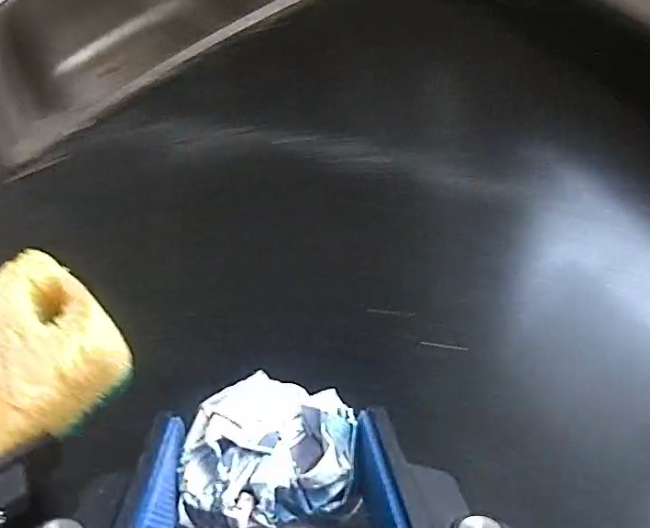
The distance between the camera and the surface at [390, 521] comes out to 8.7 centimeters.
Judging by eye, the surface at [30, 266] is 18.3 centimeters from the camera.
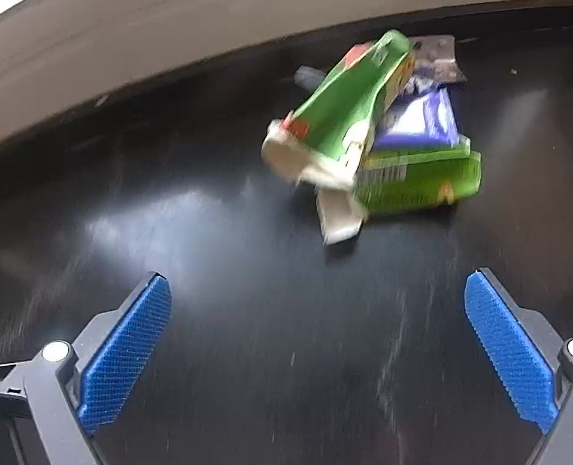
The distance between the camera and the surface at [126, 52] comes out to 28.5 centimeters.
Judging by eye, the surface at [457, 328] is 23.7 centimeters from the camera.
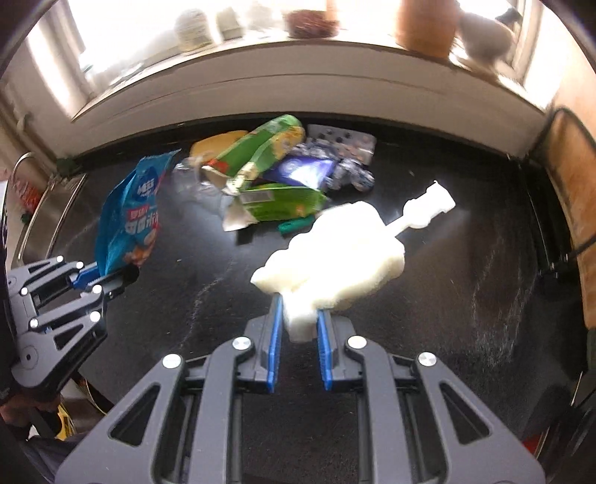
The distance between the camera and the surface at [231, 163] comes out to 26.8 centimeters.
Judging by eye, the surface at [271, 396] is 21.0 centimeters from the camera.
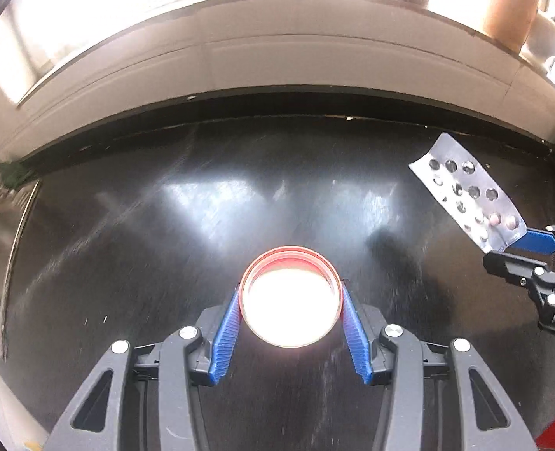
The distance between the camera and the surface at [212, 62] comes out to 23.5 centimeters.
Judging by eye, the surface at [258, 109] is 28.6 centimeters from the camera.
